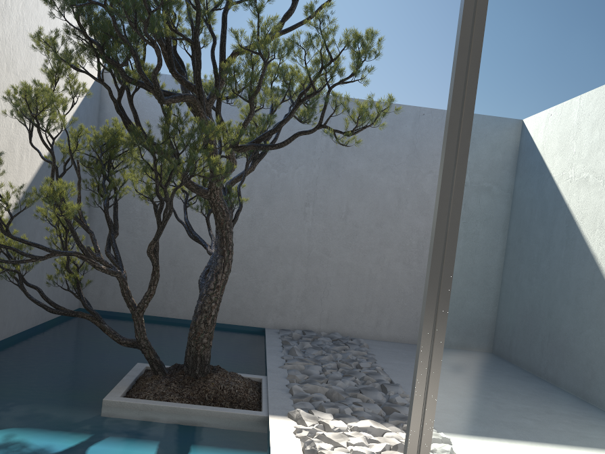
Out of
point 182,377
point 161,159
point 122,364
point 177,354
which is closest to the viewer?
point 161,159

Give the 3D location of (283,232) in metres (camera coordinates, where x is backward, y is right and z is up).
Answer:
(-6.92, -0.22, -0.07)

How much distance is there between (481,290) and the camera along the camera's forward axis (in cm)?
108

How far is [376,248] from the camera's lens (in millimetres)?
6989

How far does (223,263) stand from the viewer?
3.94 meters

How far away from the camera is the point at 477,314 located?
108 centimetres

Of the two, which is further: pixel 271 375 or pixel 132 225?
pixel 132 225

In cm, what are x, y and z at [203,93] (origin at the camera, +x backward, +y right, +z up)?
(-349, -57, 77)

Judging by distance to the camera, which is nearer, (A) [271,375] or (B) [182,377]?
(B) [182,377]

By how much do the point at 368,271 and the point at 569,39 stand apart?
5.96 metres

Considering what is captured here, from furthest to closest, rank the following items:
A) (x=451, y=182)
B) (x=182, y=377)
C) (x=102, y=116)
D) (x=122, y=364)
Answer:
(x=102, y=116) > (x=122, y=364) > (x=182, y=377) > (x=451, y=182)

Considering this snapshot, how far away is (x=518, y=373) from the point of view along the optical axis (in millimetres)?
1079

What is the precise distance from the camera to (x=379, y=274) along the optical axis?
699 cm

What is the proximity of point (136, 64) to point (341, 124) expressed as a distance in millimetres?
4133

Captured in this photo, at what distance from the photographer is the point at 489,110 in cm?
108

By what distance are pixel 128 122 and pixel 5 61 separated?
57.9 inches

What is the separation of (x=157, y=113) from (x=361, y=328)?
340cm

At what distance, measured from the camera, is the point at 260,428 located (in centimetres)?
345

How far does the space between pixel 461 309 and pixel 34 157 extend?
4757mm

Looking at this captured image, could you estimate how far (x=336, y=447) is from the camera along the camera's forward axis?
313 cm

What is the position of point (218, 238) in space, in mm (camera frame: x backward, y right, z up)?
(-4003, -563, -76)

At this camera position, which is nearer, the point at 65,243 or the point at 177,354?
the point at 65,243

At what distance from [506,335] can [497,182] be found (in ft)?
0.90
